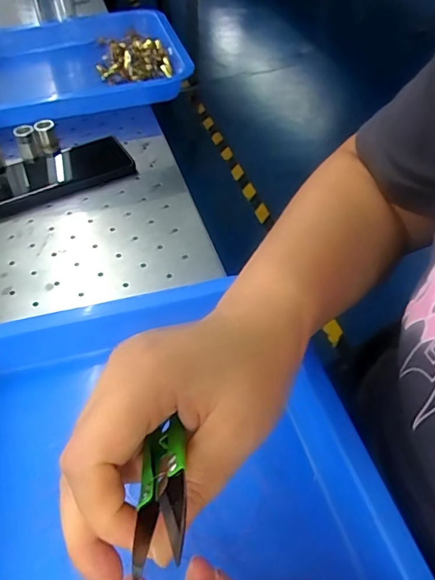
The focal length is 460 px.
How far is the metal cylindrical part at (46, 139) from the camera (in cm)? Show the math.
Edge pixels: (42, 119), (51, 154)
Real size ≈ 4.3 cm
Apparent size = sqrt((51 - 42)^2 + (154 - 119)^2) = 36 px
Distance = focal length * real size / apparent size = 460 * 4.3 / 36 = 54.9 cm
